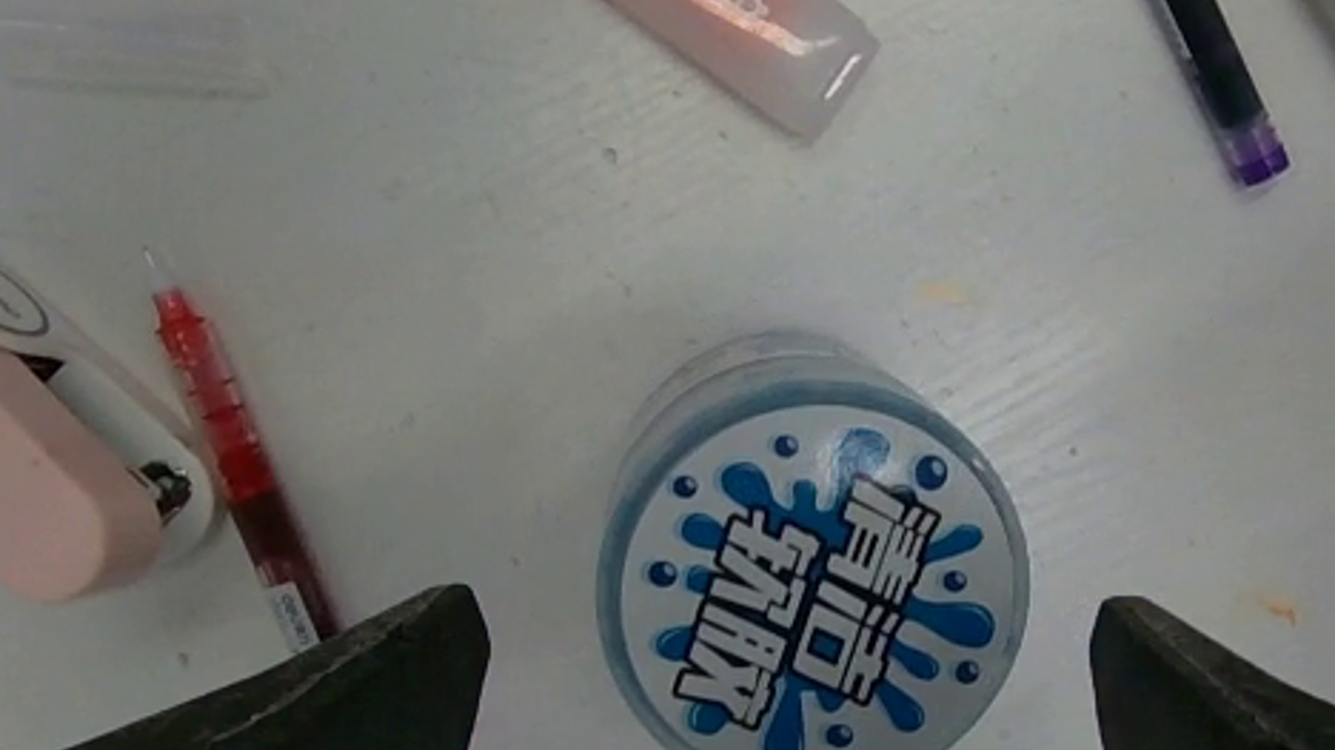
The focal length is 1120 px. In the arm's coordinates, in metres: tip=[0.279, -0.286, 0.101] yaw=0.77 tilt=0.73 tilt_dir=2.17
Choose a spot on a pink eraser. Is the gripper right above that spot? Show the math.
Pink eraser: at (29, 489)
Going straight down, the gripper lands at: (772, 591)
Offset right in the image ≈ -0.116 m
Offset up in the image ≈ 0.012 m
Image right, in the arm's axes = (cos(yaw), sin(yaw)) = (cos(0.77), sin(0.77)) = (0.718, 0.696)
Image up, in the arm's axes = (-sin(yaw), cos(yaw)) = (-0.696, 0.718)
Move = offset right × image right + offset up × image up = -0.116 × (0.718, 0.696) + 0.012 × (-0.696, 0.718) = (-0.092, -0.072) m
Target = tip + move = (0.279, -0.286) + (-0.092, -0.072) = (0.187, -0.358) m
Distance to move = √((-0.092)² + (-0.072)²) = 0.117 m
Lined up (within 0.02 m)? 0.117 ≥ 0.02, so no
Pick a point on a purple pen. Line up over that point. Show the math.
Purple pen: at (1222, 55)
Going straight down, the gripper lands at: (772, 591)
Offset right in the image ≈ 0.092 m
Offset up in the image ≈ 0.089 m
Image right, in the arm's axes = (cos(yaw), sin(yaw)) = (cos(0.77), sin(0.77)) = (0.718, 0.696)
Image up, in the arm's axes = (-sin(yaw), cos(yaw)) = (-0.696, 0.718)
Move = offset right × image right + offset up × image up = 0.092 × (0.718, 0.696) + 0.089 × (-0.696, 0.718) = (0.004, 0.128) m
Target = tip + move = (0.279, -0.286) + (0.004, 0.128) = (0.283, -0.158) m
Distance to move = √(0.004² + 0.128²) = 0.128 m
Lined up before moving (within 0.02 m)? 0.128 ≥ 0.02, so no
